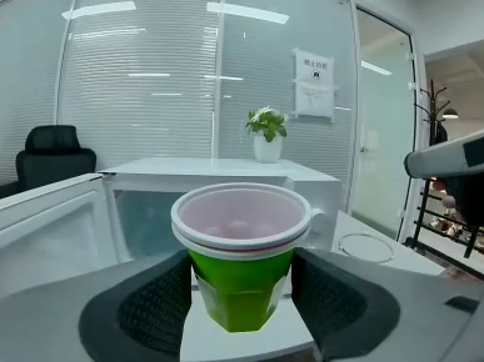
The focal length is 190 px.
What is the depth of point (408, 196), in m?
1.74
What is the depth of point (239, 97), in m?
1.23
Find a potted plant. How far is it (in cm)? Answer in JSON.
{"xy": [267, 122], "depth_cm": 47.3}
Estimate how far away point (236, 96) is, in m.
1.23
